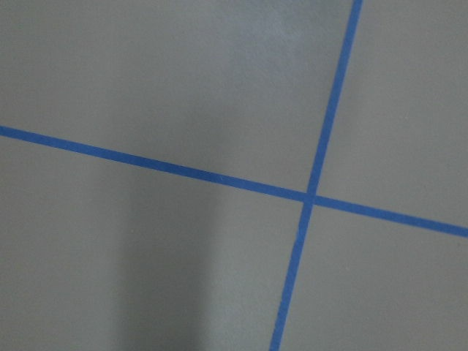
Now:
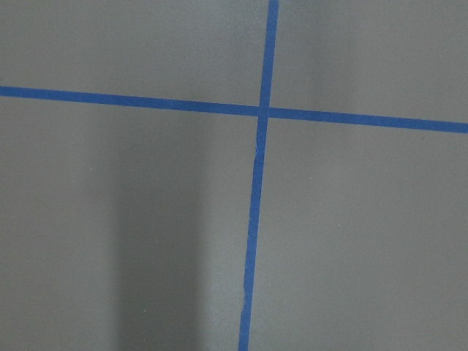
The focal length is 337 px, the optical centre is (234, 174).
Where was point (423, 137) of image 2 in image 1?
[459, 245]
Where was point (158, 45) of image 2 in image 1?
[216, 119]
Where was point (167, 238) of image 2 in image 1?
[196, 308]
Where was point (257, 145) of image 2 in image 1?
[298, 230]
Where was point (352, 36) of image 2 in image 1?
[405, 139]
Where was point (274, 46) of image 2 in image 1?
[329, 137]
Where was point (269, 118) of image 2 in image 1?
[314, 206]
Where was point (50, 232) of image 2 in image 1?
[80, 285]
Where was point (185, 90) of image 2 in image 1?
[236, 166]
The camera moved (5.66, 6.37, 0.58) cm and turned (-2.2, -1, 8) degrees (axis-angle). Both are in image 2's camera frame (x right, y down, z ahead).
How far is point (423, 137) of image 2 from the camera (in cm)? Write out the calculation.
Match in image 1: (459, 245)
Lens distortion: small
Corrected for the turn = (459, 245) rotated by (2.2, 1, -8) degrees = (473, 200)
Disparity in y = 200 - 137 = 63 px
Pixels from centre = 200 - 174 = 26 px
Depth = (focal length * move down - pixels from centre * move ahead) / disparity = (337 * 6.37 - 26 * 0.58) / 63 = (2146.69 - 15.08) / 63 = 2131.61 / 63 = 33.8 cm
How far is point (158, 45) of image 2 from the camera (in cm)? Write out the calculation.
Match in image 1: (216, 119)
Lens distortion: small
Corrected for the turn = (216, 119) rotated by (2.2, 1, -8) degrees = (213, 108)
Disparity in y = 108 - 45 = 63 px
Pixels from centre = 108 - 174 = -66 px
Depth = (focal length * move down - pixels from centre * move ahead) / disparity = (337 * 6.37 - (-66) * 0.58) / 63 = (2146.69 - (-38.28)) / 63 = 2184.97 / 63 = 34.7 cm
